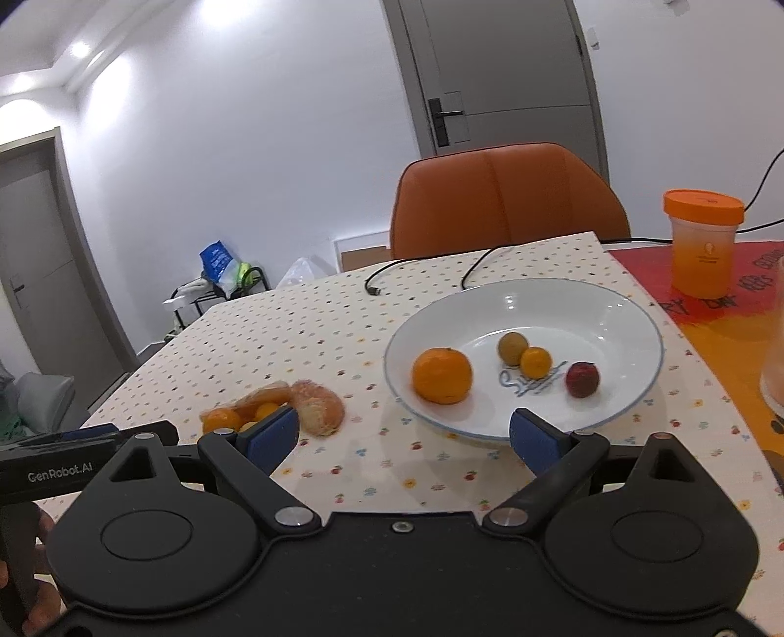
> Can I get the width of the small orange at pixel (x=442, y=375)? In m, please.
Around 0.041 metres across.
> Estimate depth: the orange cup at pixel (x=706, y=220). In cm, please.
The orange cup at pixel (x=706, y=220) sits about 25.3 centimetres away.
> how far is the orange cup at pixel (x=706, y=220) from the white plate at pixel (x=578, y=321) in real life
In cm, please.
roughly 17.9 centimetres
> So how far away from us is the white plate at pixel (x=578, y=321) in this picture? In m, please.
Maybe 0.289 metres.
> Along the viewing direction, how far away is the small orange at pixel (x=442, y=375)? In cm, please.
Roughly 24.0 centimetres from the viewpoint.
